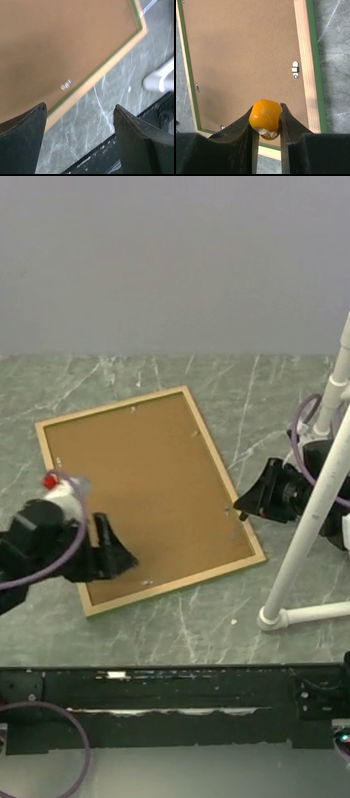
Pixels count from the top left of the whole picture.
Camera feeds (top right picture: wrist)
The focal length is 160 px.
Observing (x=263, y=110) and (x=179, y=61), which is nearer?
(x=263, y=110)

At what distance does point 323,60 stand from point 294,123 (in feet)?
0.383

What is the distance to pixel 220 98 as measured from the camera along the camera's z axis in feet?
1.067

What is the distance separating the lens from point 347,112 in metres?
0.169

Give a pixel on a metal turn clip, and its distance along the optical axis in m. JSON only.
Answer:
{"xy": [295, 69], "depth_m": 0.196}

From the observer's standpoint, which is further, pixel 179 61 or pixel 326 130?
pixel 179 61

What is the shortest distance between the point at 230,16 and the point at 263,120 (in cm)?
23.0

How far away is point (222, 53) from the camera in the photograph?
300 mm

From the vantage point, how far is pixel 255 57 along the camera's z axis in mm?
241

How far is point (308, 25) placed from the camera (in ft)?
0.569

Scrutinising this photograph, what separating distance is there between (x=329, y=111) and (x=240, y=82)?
0.156 m

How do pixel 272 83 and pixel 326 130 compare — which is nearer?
pixel 326 130

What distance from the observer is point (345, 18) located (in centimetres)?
15.9

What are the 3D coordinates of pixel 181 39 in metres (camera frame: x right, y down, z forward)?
(-0.197, -0.116, 0.401)

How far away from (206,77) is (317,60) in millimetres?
253

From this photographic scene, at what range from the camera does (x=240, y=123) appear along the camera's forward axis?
0.307 feet

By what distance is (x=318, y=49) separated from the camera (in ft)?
0.600

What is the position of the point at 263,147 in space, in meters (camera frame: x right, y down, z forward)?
(0.001, 0.094, 0.247)
